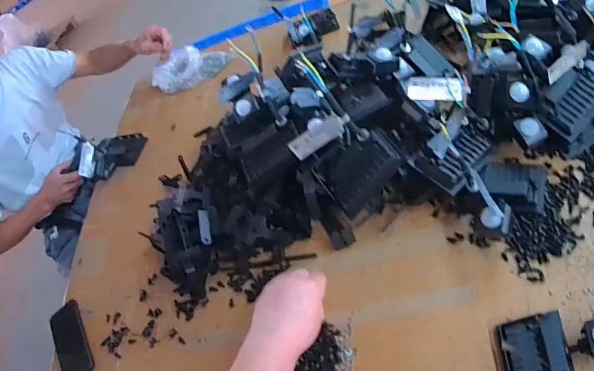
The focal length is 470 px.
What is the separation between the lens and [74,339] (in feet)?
2.360

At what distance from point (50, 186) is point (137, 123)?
0.284 meters

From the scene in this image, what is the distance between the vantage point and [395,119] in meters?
0.625

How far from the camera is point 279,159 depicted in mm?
654

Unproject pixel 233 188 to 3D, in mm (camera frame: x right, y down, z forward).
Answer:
(-95, 6, 694)

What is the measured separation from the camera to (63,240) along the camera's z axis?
3.856 feet

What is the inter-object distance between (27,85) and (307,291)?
1.009 meters

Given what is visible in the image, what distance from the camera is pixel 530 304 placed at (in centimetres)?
47.2

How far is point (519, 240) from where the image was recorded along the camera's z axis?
20.38 inches

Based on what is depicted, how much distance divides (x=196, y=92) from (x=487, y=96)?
2.134 feet

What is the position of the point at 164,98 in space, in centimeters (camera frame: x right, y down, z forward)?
(-31.9, -19.8, 105.6)

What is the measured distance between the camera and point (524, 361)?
0.422m

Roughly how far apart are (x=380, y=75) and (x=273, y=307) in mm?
360

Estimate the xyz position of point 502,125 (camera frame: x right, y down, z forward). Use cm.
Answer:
(29.2, -8.6, 61.7)

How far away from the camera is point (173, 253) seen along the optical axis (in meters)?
0.680

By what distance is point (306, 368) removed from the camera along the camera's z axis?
54.1 centimetres
